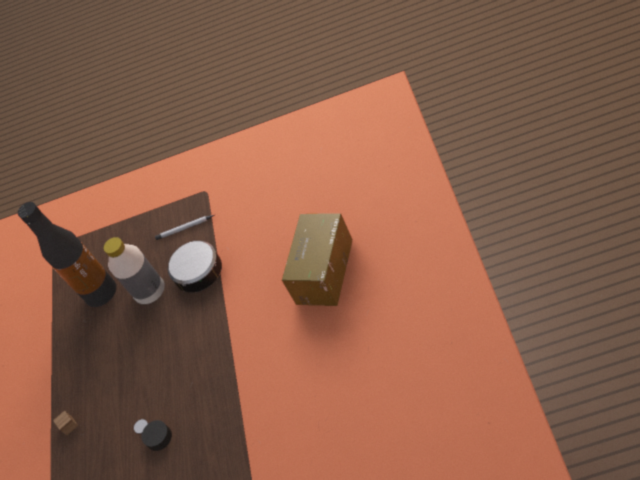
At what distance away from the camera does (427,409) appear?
1169 millimetres

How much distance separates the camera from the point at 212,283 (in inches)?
55.26

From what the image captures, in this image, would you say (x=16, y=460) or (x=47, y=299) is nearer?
(x=16, y=460)

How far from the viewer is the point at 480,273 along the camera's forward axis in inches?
50.10

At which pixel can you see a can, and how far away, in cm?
(195, 266), 139.6 cm

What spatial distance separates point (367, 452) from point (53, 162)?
6.846 feet

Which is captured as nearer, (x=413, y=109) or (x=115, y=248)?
(x=115, y=248)

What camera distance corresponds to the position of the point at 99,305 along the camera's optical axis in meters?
1.451

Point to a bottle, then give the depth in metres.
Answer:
(69,258), 1.355 metres

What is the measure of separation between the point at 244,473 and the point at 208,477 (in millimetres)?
54

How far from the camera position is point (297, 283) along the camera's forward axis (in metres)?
1.281

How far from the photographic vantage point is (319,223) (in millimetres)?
1326

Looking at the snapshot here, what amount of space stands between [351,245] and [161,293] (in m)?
0.327

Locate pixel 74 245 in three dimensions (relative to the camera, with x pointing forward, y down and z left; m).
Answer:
(1.357, 0.009, 0.385)

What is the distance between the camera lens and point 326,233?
1.310 meters

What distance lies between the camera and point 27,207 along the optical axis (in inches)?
51.12

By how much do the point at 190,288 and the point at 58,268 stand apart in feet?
0.686

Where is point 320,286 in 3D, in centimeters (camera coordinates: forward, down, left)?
(127.4, 6.9, -0.1)
